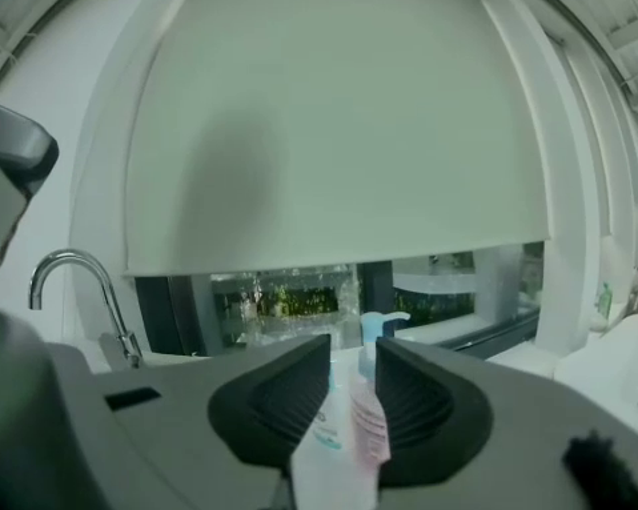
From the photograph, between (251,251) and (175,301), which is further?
(175,301)

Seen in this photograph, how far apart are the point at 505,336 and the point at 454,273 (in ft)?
1.625

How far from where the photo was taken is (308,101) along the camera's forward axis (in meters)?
0.453

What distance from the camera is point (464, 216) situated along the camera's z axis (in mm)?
486

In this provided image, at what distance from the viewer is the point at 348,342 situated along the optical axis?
684 millimetres

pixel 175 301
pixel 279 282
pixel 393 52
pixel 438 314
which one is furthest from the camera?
pixel 438 314

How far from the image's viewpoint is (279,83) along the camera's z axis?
0.447 m

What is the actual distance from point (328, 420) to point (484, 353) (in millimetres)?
938

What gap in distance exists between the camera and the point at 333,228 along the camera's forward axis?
0.490 meters

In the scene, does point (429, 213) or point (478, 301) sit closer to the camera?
point (429, 213)

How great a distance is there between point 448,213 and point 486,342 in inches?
28.37

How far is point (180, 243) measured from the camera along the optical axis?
49.6cm

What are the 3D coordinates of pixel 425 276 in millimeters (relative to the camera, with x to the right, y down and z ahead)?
(638, 140, 1100)

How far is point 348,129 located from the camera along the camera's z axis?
0.461m

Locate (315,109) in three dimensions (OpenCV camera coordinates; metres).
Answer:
(-0.024, -0.382, 0.456)

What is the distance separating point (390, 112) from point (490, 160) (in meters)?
0.381

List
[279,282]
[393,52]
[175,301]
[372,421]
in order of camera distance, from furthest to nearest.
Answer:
[279,282]
[175,301]
[393,52]
[372,421]

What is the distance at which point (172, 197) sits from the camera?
0.484 meters

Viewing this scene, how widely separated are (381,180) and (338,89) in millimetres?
289

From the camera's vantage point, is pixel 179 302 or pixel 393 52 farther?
pixel 179 302

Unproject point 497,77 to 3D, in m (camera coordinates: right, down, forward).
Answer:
(0.694, -0.721, 0.423)

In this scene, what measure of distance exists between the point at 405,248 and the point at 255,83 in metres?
0.626

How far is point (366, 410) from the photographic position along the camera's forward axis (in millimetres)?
150
